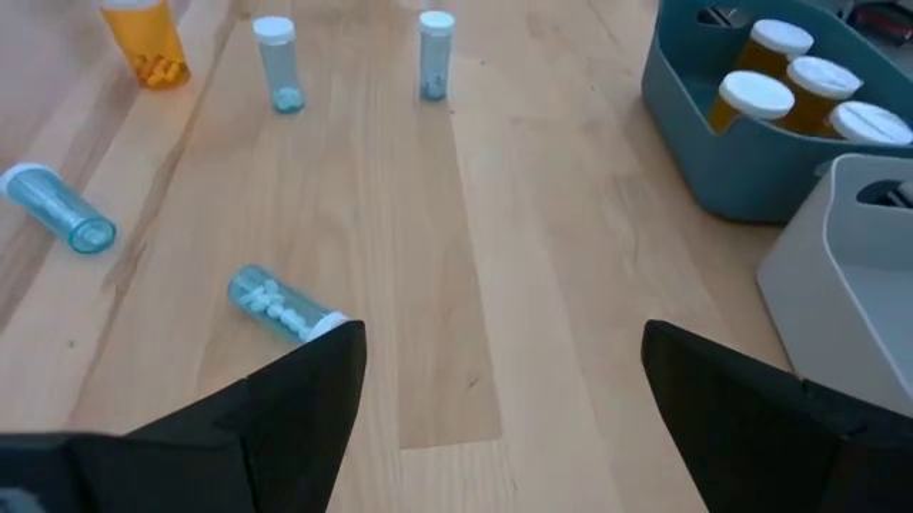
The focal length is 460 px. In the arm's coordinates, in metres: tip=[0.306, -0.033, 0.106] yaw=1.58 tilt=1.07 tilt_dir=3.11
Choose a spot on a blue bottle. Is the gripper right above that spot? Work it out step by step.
Blue bottle: pixel (33, 185)
Spot straight below the gripper: (460, 479)
Error right in the picture ≈ -0.235 m
Error up in the picture ≈ 0.133 m
Picture right, in the arm's axes = (cos(yaw), sin(yaw)) = (cos(1.58), sin(1.58)) = (-0.009, 1.000)
Picture up, in the arm's axes = (-sin(yaw), cos(yaw)) = (-1.000, -0.009)
Move = error right · picture right + error up · picture up = -0.235 · (-0.009, 1.000) + 0.133 · (-1.000, -0.009) = (-0.131, -0.236) m
New position = tip + move = (0.306, -0.033) + (-0.131, -0.236) = (0.175, -0.269) m
Length of the move = √((-0.131)² + (-0.236)²) = 0.270 m
Lined up (within 0.02 m)? 0.270 ≥ 0.02, so no
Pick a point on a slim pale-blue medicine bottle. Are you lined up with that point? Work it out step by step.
Slim pale-blue medicine bottle: pixel (274, 27)
Spot straight below the gripper: (460, 479)
Error right in the picture ≈ -0.131 m
Error up in the picture ≈ 0.257 m
Picture right, in the arm's axes = (cos(yaw), sin(yaw)) = (cos(1.58), sin(1.58)) = (-0.009, 1.000)
Picture up, in the arm's axes = (-sin(yaw), cos(yaw)) = (-1.000, -0.009)
Move = error right · picture right + error up · picture up = -0.131 · (-0.009, 1.000) + 0.257 · (-1.000, -0.009) = (-0.256, -0.133) m
New position = tip + move = (0.306, -0.033) + (-0.256, -0.133) = (0.050, -0.166) m
Length of the move = √((-0.256)² + (-0.133)²) = 0.288 m
Lined up (within 0.02 m)? 0.288 ≥ 0.02, so no
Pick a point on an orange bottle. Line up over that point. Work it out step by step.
Orange bottle: pixel (140, 22)
Spot straight below the gripper: (460, 479)
Error right in the picture ≈ -0.227 m
Error up in the picture ≈ 0.270 m
Picture right, in the arm's axes = (cos(yaw), sin(yaw)) = (cos(1.58), sin(1.58)) = (-0.009, 1.000)
Picture up, in the arm's axes = (-sin(yaw), cos(yaw)) = (-1.000, -0.009)
Move = error right · picture right + error up · picture up = -0.227 · (-0.009, 1.000) + 0.270 · (-1.000, -0.009) = (-0.268, -0.229) m
New position = tip + move = (0.306, -0.033) + (-0.268, -0.229) = (0.038, -0.262) m
Length of the move = √((-0.268)² + (-0.229)²) = 0.353 m
Lined up to begin with (within 0.02 m)? 0.353 ≥ 0.02, so no
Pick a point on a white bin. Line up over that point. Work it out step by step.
White bin: pixel (835, 272)
Spot straight below the gripper: (460, 479)
Error right in the picture ≈ 0.177 m
Error up in the picture ≈ 0.082 m
Picture right, in the arm's axes = (cos(yaw), sin(yaw)) = (cos(1.58), sin(1.58)) = (-0.009, 1.000)
Picture up, in the arm's axes = (-sin(yaw), cos(yaw)) = (-1.000, -0.009)
Move = error right · picture right + error up · picture up = 0.177 · (-0.009, 1.000) + 0.082 · (-1.000, -0.009) = (-0.084, 0.176) m
New position = tip + move = (0.306, -0.033) + (-0.084, 0.176) = (0.222, 0.143) m
Length of the move = √((-0.084)² + 0.176²) = 0.195 m
Lined up to begin with (within 0.02 m)? 0.195 ≥ 0.02, so no
